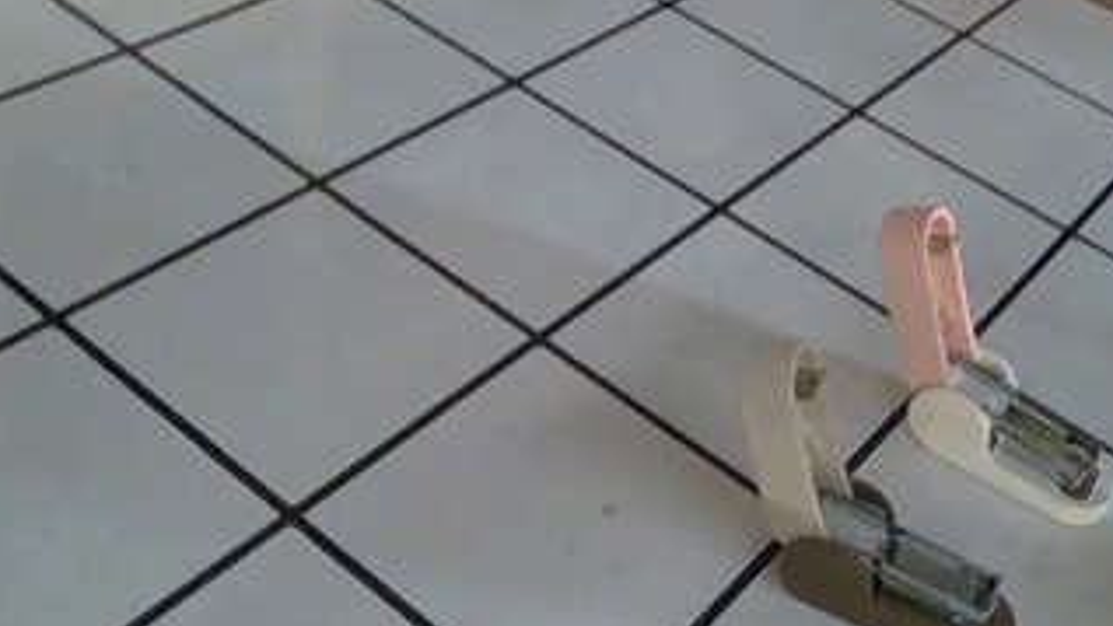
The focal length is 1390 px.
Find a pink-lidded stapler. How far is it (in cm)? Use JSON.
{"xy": [974, 414], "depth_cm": 41.8}
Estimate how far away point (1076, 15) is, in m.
0.685
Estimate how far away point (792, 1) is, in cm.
63.4
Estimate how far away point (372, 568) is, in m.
0.359
